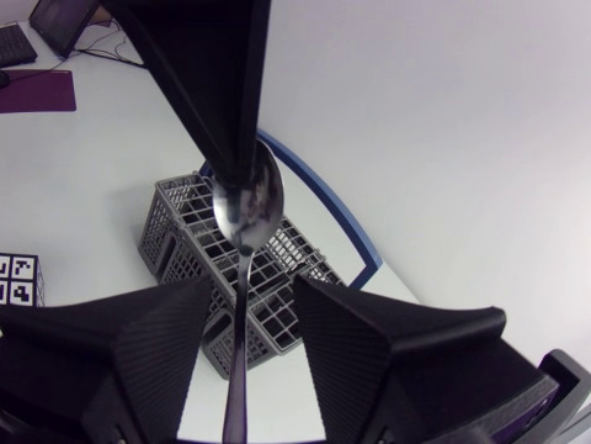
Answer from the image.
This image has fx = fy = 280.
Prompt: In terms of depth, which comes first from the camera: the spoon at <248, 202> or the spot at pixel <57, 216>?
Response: The spoon at <248, 202>

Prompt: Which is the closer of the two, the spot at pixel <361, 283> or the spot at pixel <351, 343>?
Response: The spot at pixel <351, 343>

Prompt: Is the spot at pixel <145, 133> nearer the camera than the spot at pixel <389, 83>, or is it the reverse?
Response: The spot at pixel <145, 133>

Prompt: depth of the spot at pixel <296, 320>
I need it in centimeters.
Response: 25.3 cm

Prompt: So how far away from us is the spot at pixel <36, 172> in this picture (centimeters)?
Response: 28.5 cm

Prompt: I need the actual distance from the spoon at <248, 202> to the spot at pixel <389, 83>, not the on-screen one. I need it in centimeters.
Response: 67.4 cm

